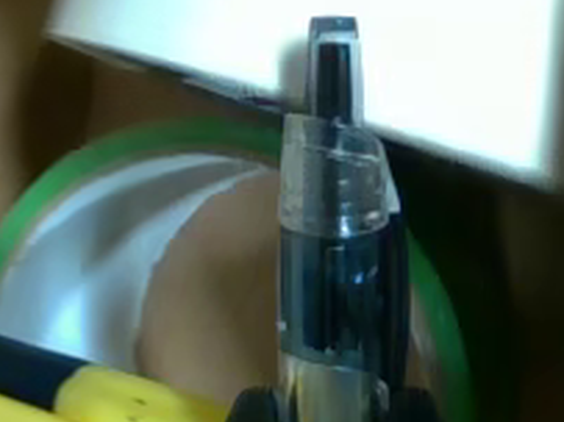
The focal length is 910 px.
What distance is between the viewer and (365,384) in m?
0.083

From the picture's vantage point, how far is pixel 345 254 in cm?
8.5

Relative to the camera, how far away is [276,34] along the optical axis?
98mm

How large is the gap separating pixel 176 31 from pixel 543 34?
0.041 metres

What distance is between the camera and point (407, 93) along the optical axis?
98 mm

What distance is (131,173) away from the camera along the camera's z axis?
14.8 cm

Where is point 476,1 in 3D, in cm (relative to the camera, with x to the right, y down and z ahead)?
(2.1, -2.3, 9.6)

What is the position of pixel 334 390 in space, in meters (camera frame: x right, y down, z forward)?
(0.005, 0.016, 0.083)

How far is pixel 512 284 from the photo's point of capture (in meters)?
0.177

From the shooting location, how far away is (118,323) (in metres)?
0.157

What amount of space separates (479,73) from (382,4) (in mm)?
13

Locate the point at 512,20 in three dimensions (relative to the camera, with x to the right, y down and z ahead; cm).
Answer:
(2.6, -2.1, 9.8)

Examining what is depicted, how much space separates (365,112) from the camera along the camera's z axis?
98mm

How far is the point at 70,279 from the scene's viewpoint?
15.4 cm
